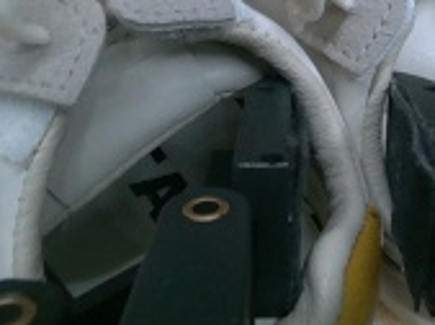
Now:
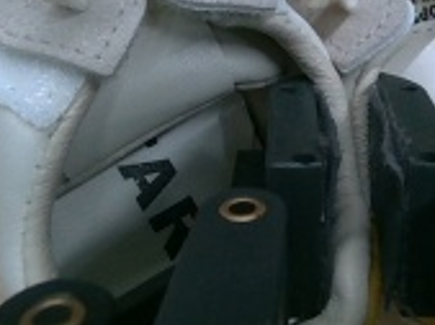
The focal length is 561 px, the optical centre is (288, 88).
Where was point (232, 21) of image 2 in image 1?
moved
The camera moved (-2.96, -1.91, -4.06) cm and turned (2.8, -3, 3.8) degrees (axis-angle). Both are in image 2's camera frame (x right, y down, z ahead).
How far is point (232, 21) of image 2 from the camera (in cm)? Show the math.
In image 1: it moved, so can't triangulate
Depth by eye ≈ 9.5 cm
